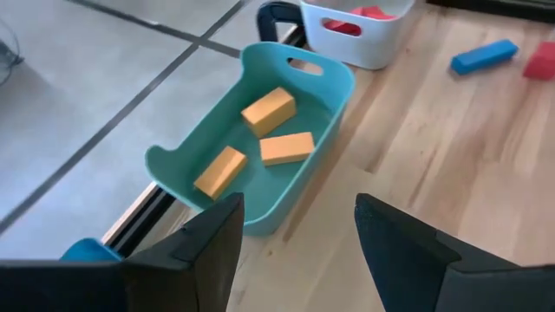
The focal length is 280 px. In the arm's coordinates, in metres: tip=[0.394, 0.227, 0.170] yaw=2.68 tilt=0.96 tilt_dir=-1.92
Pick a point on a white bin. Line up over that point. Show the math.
White bin: at (365, 50)
Spot straight below the gripper: (323, 289)
Gap right in the image: about 0.081 m
Gap up in the image: about 0.277 m
Image right, in the arm's axes = (cos(yaw), sin(yaw)) = (cos(2.68), sin(2.68)) = (-0.895, 0.445)
Image up, in the arm's axes = (-sin(yaw), cos(yaw)) = (-0.445, -0.895)
Move = gap right * image right + gap up * image up = 0.081 * (-0.895, 0.445) + 0.277 * (-0.445, -0.895) = (-0.196, -0.212) m
Goal = tip + move = (0.394, 0.227) + (-0.196, -0.212) = (0.198, 0.015) m
Distance to move = sqrt((-0.196)^2 + (-0.212)^2) = 0.289 m
Lined up to begin with (within 0.02 m)? 0.289 >= 0.02, so no
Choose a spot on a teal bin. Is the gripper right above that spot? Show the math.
Teal bin: at (270, 185)
Spot straight below the gripper: (323, 289)
Gap right in the image: about -0.048 m
Gap up in the image: about 0.108 m
Image right, in the arm's axes = (cos(yaw), sin(yaw)) = (cos(2.68), sin(2.68)) = (-0.895, 0.445)
Image up, in the arm's axes = (-sin(yaw), cos(yaw)) = (-0.445, -0.895)
Move = gap right * image right + gap up * image up = -0.048 * (-0.895, 0.445) + 0.108 * (-0.445, -0.895) = (-0.005, -0.118) m
Goal = tip + move = (0.394, 0.227) + (-0.005, -0.118) = (0.389, 0.109) m
Distance to move = sqrt((-0.005)^2 + (-0.118)^2) = 0.118 m
Lined up (within 0.02 m)? 0.118 >= 0.02, so no
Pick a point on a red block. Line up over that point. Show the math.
Red block: at (540, 66)
Spot straight below the gripper: (323, 289)
Gap right in the image: about 0.278 m
Gap up in the image: about 0.231 m
Image right, in the arm's axes = (cos(yaw), sin(yaw)) = (cos(2.68), sin(2.68)) = (-0.895, 0.445)
Image up, in the arm's axes = (-sin(yaw), cos(yaw)) = (-0.445, -0.895)
Move = gap right * image right + gap up * image up = 0.278 * (-0.895, 0.445) + 0.231 * (-0.445, -0.895) = (-0.352, -0.083) m
Goal = tip + move = (0.394, 0.227) + (-0.352, -0.083) = (0.042, 0.144) m
Distance to move = sqrt((-0.352)^2 + (-0.083)^2) = 0.362 m
Lined up to begin with (within 0.02 m)? 0.362 >= 0.02, so no
